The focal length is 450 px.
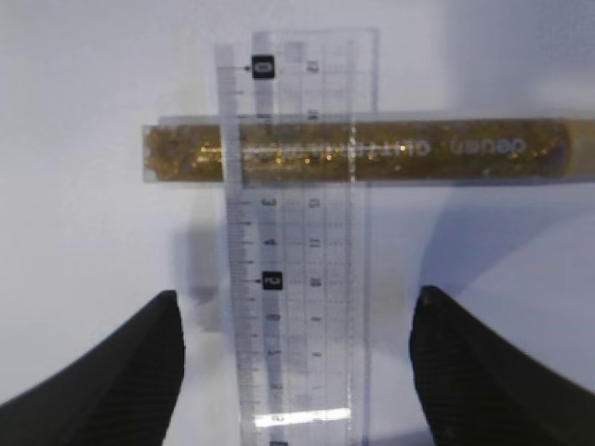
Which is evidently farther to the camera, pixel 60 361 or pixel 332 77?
pixel 60 361

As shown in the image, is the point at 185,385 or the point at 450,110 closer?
the point at 450,110

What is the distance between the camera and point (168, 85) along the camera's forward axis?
11.7 cm

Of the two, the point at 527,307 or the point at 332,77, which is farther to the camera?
the point at 527,307

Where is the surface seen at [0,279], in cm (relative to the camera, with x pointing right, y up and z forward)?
(-8.9, -2.2, 13.6)

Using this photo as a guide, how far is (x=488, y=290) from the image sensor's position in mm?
126

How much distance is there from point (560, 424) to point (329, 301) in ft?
0.19

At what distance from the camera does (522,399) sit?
0.07m

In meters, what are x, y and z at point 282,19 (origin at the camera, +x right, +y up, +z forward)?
(-0.004, 0.045, 0.111)

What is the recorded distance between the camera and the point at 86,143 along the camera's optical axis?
4.83 inches

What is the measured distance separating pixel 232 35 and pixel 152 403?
0.09 meters

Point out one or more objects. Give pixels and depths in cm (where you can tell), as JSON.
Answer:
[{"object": "clear ruler", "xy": [295, 232]}, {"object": "gold glue tube", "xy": [353, 150], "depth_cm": 10.5}]

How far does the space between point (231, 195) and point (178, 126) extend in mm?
22

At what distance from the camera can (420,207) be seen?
0.12m

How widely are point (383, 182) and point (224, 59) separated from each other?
2.01 inches

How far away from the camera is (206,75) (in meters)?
0.12

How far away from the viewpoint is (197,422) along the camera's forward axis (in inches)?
5.73

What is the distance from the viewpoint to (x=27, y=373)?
14.5 cm
